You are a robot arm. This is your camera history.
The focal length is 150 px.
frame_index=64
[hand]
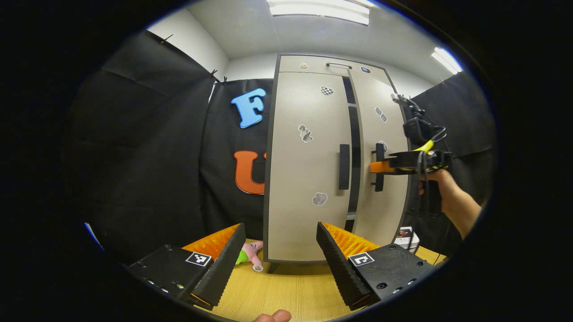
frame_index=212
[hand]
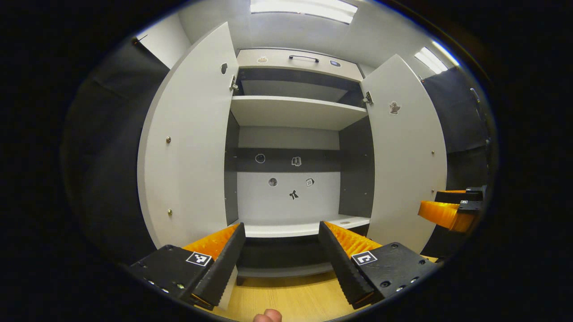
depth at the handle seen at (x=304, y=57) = 15.1 inches
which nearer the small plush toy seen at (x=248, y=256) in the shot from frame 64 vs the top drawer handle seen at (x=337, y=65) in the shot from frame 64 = the top drawer handle
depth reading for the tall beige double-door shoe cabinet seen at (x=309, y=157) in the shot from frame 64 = 15.9 inches
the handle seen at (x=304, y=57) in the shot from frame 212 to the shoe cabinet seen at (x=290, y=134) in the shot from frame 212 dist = 15.2 inches
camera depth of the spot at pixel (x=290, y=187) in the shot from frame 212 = 25.5 inches
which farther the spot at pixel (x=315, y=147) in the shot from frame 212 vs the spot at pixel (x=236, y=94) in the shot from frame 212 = the spot at pixel (x=315, y=147) in the shot from frame 212
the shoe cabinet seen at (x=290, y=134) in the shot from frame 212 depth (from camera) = 25.3 inches
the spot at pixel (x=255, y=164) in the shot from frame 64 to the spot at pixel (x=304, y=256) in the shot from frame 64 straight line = 25.3 inches
